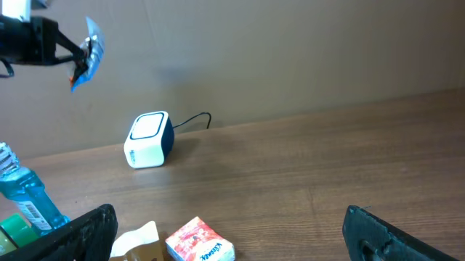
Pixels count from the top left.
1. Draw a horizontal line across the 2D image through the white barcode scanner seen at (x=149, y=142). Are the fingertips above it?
No
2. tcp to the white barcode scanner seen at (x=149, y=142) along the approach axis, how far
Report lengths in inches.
14.7 inches
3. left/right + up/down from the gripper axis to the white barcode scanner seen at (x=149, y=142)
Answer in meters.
0.175 meters left and 0.162 meters down
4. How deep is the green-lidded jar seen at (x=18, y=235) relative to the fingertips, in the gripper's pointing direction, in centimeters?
16.2 centimeters
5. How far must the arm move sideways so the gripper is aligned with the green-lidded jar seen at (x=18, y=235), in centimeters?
29.7 centimeters left
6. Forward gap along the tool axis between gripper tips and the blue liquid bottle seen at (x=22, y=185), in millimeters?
175 millimeters
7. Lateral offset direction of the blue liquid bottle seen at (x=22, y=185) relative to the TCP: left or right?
Left
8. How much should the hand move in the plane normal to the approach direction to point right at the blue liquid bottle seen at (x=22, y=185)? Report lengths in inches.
10.8 inches left and 4.8 inches down
